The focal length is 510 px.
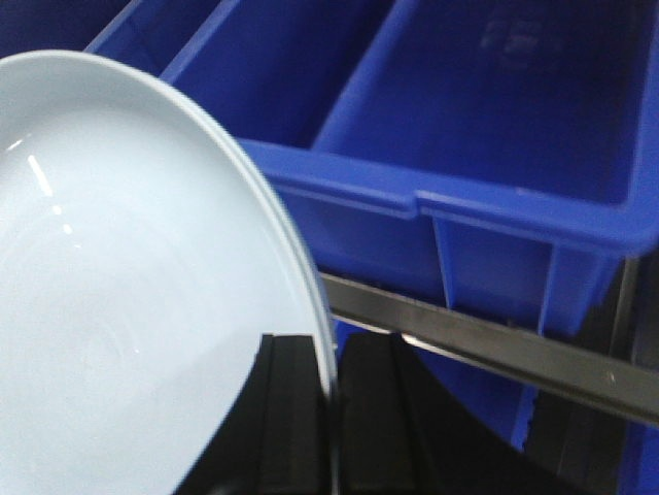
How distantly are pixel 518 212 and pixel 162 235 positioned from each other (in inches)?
6.99

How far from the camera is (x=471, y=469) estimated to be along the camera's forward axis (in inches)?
2.66

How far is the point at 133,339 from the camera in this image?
6.06 inches

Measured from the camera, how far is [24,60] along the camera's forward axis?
0.144 metres

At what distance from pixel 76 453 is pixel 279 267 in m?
0.092

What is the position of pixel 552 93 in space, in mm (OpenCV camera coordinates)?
(224, -138, 518)

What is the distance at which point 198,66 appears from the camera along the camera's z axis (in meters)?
0.412

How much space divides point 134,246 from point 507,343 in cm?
32.1

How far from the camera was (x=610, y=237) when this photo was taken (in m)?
0.238

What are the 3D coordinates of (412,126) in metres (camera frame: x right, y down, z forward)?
(0.087, -0.110, 0.539)

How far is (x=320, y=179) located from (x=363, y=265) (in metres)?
0.119

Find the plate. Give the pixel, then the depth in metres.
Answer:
[124,299], 0.154 metres

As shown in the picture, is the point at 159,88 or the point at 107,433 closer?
the point at 159,88

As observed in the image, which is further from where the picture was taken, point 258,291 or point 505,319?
point 505,319

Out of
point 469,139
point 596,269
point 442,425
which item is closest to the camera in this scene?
point 442,425

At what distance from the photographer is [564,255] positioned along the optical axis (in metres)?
0.280

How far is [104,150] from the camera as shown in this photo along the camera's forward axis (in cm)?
15.3

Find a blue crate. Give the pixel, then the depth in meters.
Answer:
(493, 135), 0.508 meters

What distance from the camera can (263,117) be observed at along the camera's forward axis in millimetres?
497
